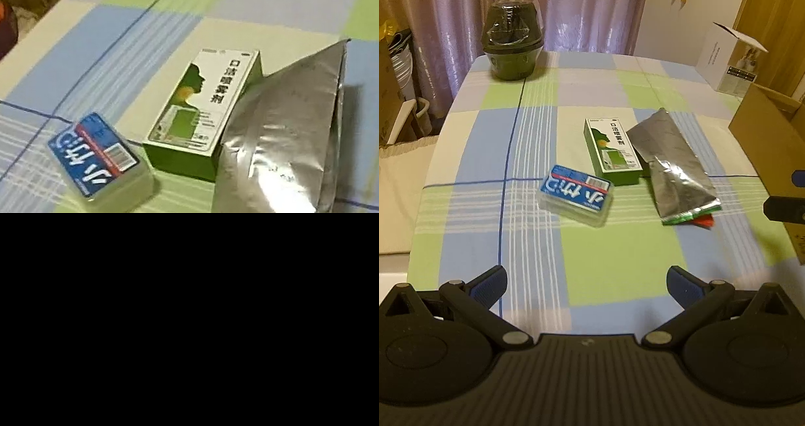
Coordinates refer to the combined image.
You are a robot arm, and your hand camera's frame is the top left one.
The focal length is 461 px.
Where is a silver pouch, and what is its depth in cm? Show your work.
Location: (280, 162)
Edge pixels: (219, 153), (337, 170)
Span in pixels = √((337 - 219)² + (170 - 153)²) = 119 px
Physical span ≈ 7.2 cm
Distance = focal length · physical span / span in pixels = 461 · 7.2 / 119 = 27.9 cm
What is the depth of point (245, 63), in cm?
35.5
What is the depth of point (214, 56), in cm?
36.4
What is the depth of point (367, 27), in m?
0.411
